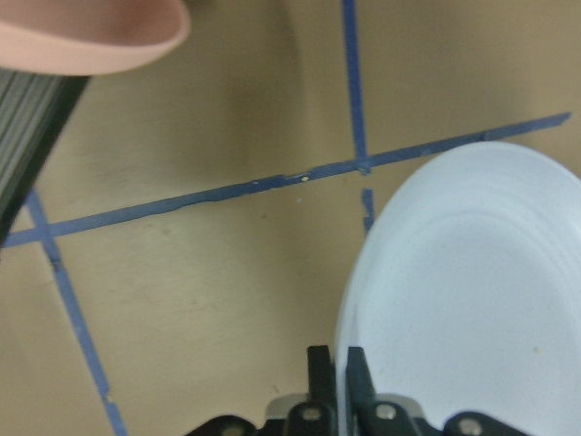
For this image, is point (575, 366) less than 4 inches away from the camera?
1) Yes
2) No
2)
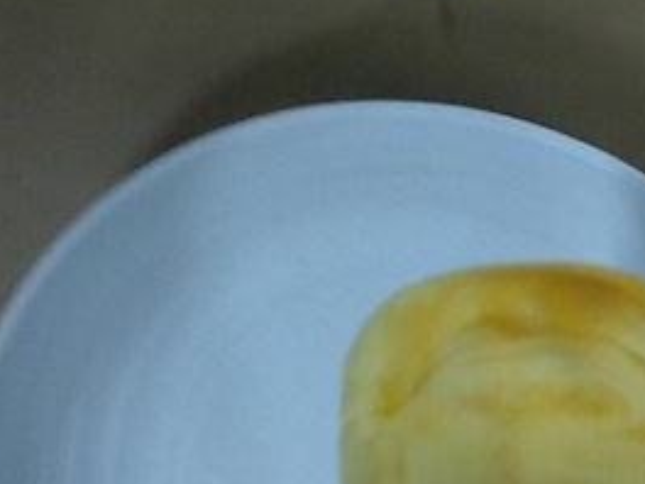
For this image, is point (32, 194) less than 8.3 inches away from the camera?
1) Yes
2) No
2)
